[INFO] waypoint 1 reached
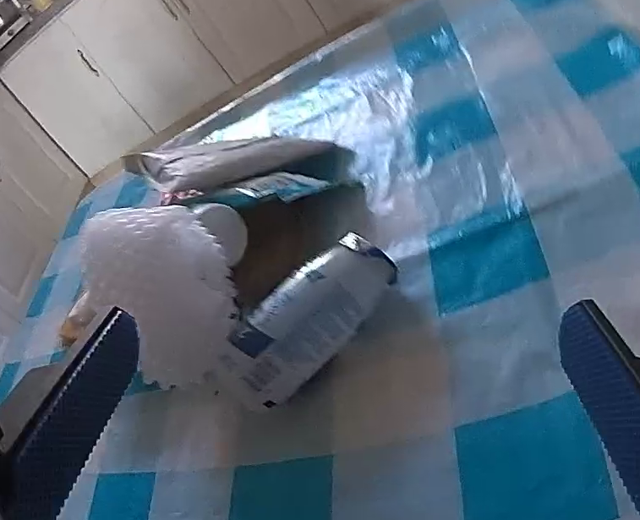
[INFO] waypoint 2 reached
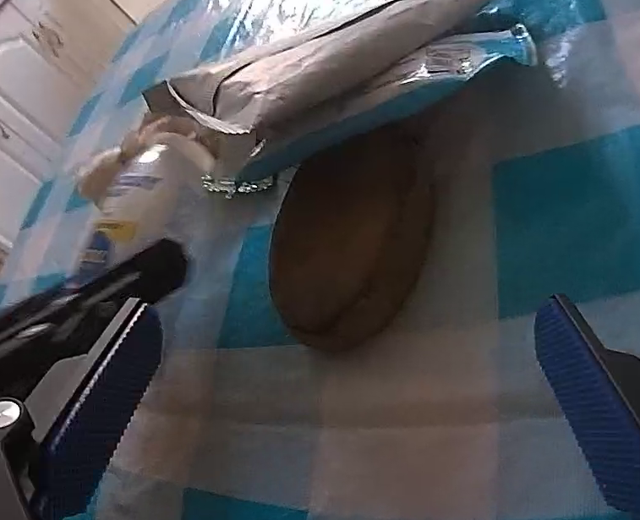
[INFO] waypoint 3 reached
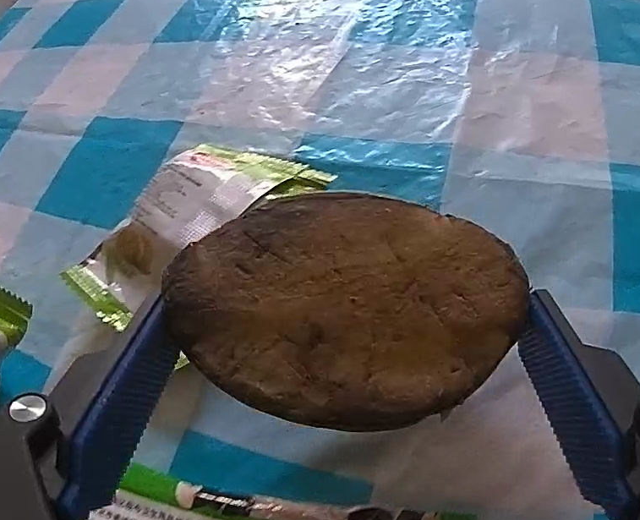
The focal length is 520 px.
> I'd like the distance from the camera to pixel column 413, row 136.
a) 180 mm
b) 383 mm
a)
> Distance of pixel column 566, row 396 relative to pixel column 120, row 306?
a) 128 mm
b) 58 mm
a)
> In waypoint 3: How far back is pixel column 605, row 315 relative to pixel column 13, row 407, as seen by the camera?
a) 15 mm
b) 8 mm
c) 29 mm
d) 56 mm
d)
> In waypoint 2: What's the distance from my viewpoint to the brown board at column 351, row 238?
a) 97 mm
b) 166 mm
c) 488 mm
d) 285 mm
b)
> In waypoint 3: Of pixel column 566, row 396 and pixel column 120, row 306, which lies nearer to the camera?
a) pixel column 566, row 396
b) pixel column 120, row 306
a)
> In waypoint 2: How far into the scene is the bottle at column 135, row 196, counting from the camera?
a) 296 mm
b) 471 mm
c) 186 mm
c)
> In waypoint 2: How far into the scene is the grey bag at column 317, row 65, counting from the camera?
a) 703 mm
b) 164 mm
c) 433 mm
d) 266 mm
b)
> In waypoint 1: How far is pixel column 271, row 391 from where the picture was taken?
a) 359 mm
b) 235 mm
b)
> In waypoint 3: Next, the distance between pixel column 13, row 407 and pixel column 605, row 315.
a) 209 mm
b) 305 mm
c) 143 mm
c)
